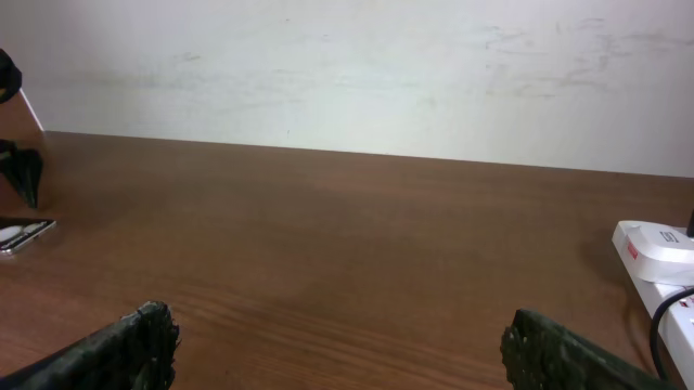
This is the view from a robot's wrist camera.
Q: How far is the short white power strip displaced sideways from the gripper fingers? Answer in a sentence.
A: It's 260mm to the right.
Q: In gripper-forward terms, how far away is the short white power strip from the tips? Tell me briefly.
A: 163mm ahead.
